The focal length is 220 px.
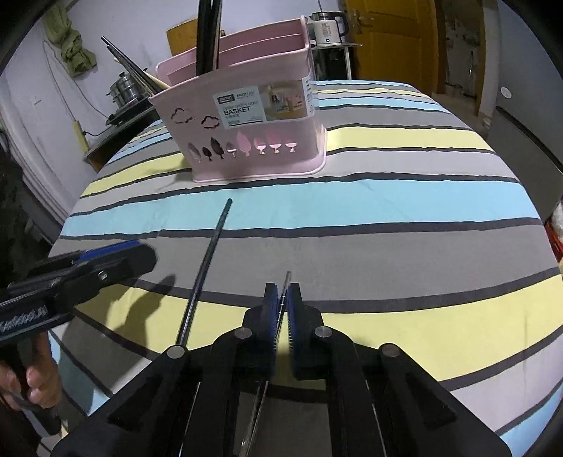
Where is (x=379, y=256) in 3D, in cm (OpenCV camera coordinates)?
(6.2, 1.3, 12.5)

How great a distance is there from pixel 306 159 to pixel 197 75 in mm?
119

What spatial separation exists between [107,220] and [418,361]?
13.95 inches

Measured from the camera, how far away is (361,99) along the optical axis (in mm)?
268

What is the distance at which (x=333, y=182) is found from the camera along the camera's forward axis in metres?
0.17

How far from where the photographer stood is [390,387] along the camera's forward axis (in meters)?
0.05

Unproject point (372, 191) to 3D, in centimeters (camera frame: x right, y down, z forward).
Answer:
(7.2, -3.5, 15.5)

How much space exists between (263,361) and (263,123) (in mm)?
162

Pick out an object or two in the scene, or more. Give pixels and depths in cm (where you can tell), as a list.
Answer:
- black chopstick (208, 260): 15.3 cm
- pot (123, 90): 81.1 cm
- yellow door (391, 46)
- thin metal chopstick (286, 287)
- pink utensil basket (243, 120): 15.6 cm
- striped tablecloth (405, 197): 14.4 cm

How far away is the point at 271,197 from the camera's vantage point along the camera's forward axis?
17.5cm

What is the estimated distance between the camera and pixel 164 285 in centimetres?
14.8

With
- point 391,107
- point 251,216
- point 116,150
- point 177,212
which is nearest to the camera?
point 251,216

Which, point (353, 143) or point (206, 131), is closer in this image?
point (206, 131)

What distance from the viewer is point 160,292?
0.14 meters

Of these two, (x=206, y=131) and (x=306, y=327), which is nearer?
(x=306, y=327)

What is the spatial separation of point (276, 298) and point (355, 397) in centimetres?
6.6

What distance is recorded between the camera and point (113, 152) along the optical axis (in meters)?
1.07

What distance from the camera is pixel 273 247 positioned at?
0.15 meters
